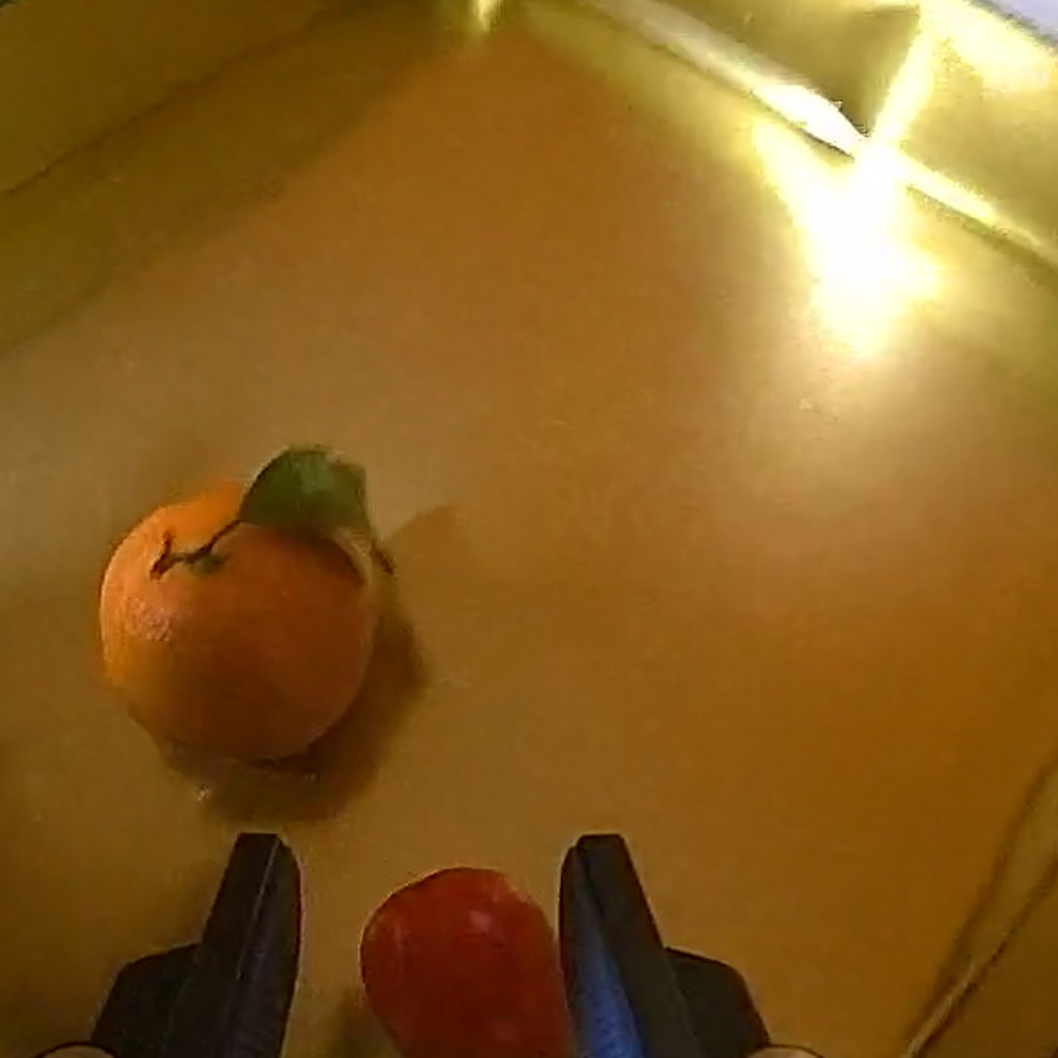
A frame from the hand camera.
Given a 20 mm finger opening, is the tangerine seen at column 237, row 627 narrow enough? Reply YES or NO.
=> NO
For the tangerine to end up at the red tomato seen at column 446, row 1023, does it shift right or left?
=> right
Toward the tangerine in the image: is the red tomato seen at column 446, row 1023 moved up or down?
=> up
